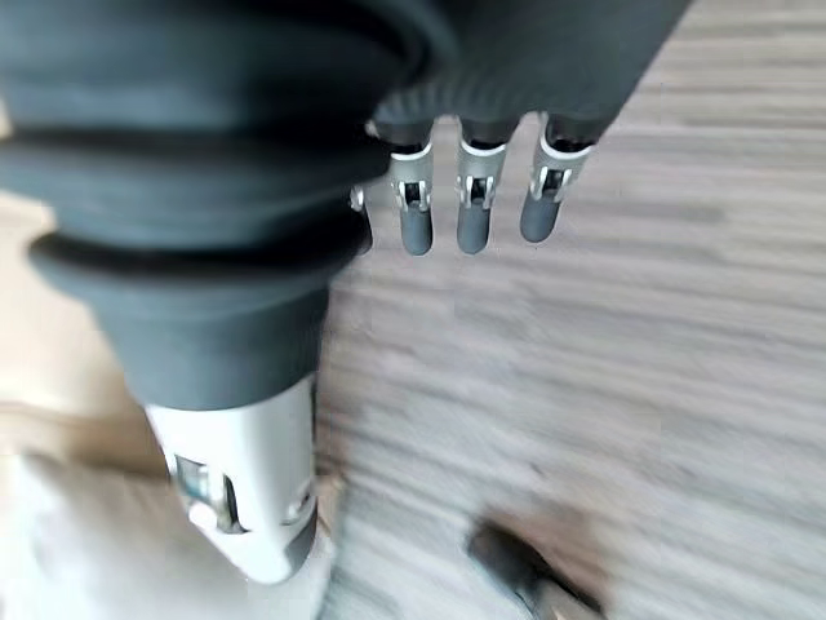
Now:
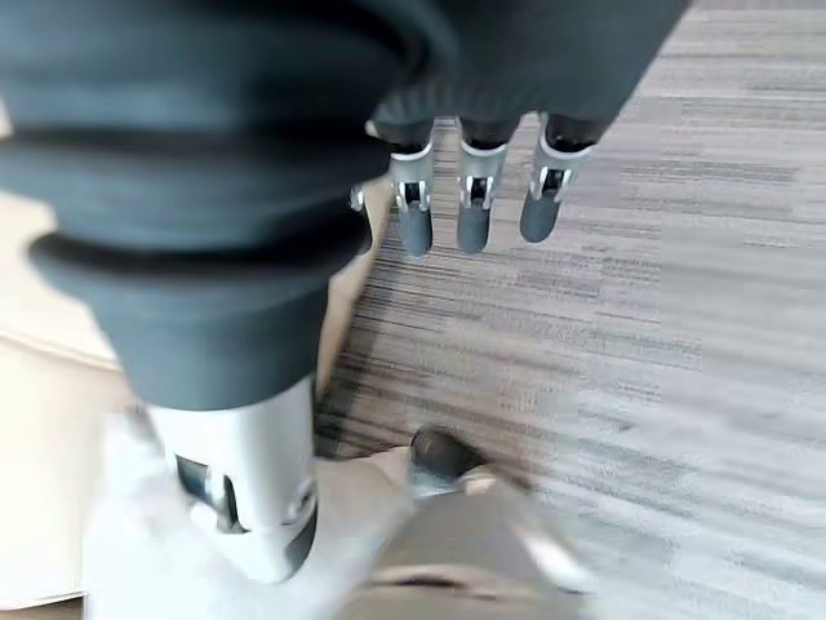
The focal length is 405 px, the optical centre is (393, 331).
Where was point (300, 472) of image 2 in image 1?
on the gripper
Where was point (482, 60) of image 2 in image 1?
on the gripper
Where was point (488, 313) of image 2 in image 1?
[420, 348]
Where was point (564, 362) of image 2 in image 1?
[483, 399]
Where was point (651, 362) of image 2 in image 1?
[563, 403]
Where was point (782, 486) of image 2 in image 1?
[681, 537]
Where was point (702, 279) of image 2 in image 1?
[621, 322]
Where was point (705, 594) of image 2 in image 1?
out of view
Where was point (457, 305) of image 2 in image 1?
[393, 339]
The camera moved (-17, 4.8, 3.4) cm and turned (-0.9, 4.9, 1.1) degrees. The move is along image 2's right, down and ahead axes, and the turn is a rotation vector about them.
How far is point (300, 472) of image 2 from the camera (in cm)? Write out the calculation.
In image 1: it moves with the camera, so can't triangulate
Depth by eye ≈ 8.1 cm
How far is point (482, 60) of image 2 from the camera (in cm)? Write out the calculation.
In image 1: it moves with the camera, so can't triangulate
Depth by eye ≈ 6.1 cm
